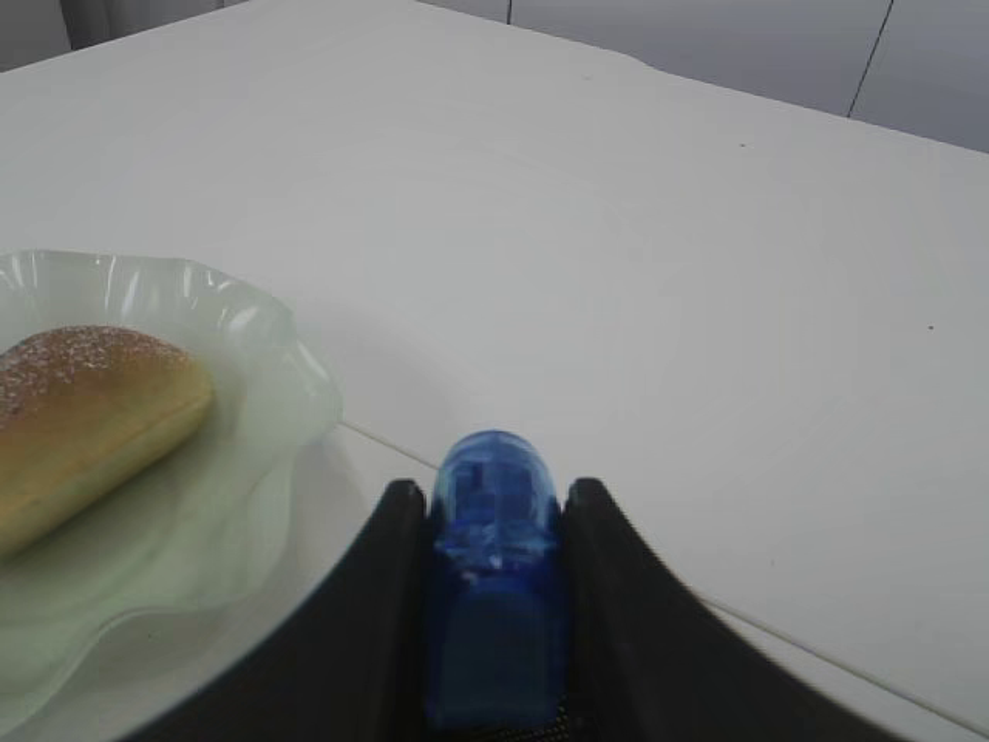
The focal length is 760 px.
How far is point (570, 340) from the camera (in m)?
0.42
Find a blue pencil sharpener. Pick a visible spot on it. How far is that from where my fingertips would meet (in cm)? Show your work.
Where the fingertips would meet: pixel (490, 501), depth ≈ 12.1 cm
Blue pencil sharpener: pixel (492, 583), depth ≈ 9.5 cm
Ahead = object depth − fingertip depth = 9.5 − 12.1 = -2.6 cm
Right of the fingertips ≈ 0.0 cm
Down from the fingertips ≈ 0.5 cm
Straight-line distance = √(ahead² + right² + down²) = √((-2.6)² + 0.0² + 0.5²) = 2.6 cm
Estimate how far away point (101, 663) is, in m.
0.26
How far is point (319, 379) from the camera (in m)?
0.30
